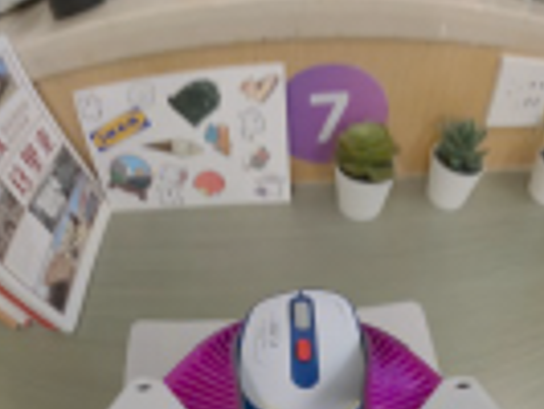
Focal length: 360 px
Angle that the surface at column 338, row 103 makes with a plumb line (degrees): 2
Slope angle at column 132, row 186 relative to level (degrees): 80
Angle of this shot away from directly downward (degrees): 42
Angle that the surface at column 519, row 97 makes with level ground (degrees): 89
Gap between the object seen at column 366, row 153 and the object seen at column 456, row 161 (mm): 45
